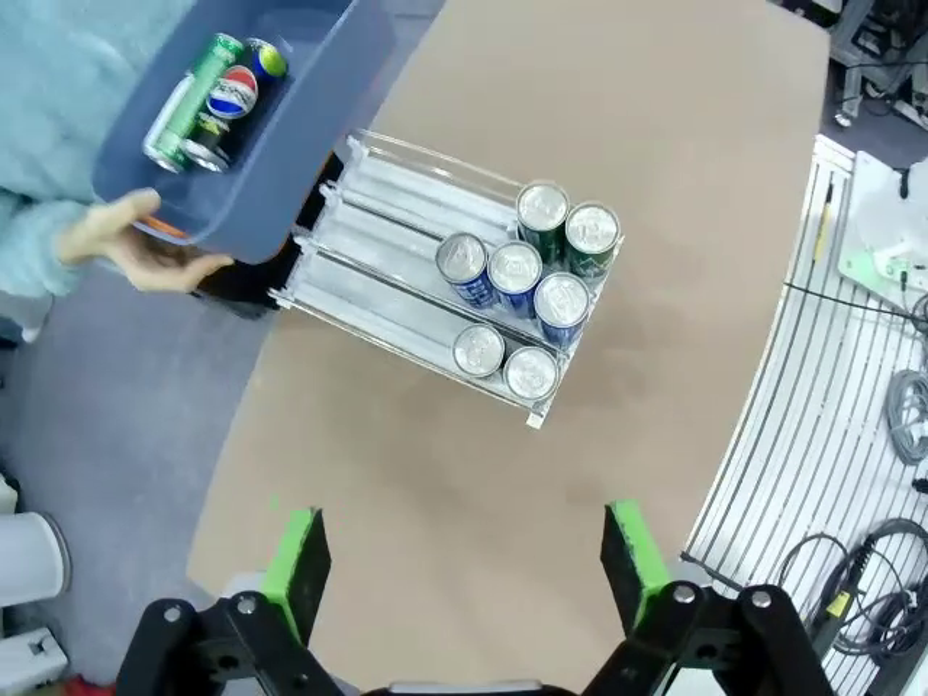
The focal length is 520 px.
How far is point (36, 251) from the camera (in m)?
0.387
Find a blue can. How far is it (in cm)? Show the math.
Pixel: (461, 253)
Opposite edges: (448, 282), (486, 263)
Size in pixels = √((486 − 448)² + (282 − 263)²) = 42 px
Physical size ≈ 4.0 cm
Depth = focal length × physical size / size in pixels = 520 × 4.0 / 42 = 49.5 cm
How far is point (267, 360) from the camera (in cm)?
67.3
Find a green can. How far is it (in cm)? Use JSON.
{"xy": [176, 122], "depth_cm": 37.9}
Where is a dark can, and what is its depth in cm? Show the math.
Pixel: (543, 203)
Opposite edges: (519, 223), (564, 223)
Size in pixels = 564 − 519 = 45 px
Physical size ≈ 4.3 cm
Depth = focal length × physical size / size in pixels = 520 × 4.3 / 45 = 49.7 cm
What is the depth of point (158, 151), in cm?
38.3
